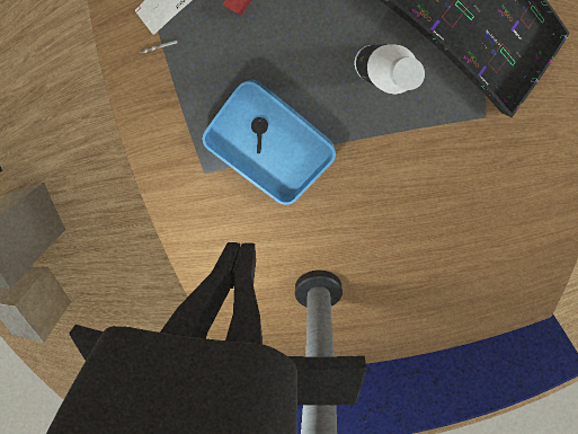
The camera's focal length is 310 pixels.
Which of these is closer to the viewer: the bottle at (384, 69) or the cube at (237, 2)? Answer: the bottle
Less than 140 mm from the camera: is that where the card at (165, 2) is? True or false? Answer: false
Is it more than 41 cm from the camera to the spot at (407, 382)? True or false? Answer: true
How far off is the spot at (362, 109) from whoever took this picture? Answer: 41.2 cm
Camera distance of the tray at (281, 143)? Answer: 44.2 cm
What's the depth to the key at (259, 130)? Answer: 43.0 cm
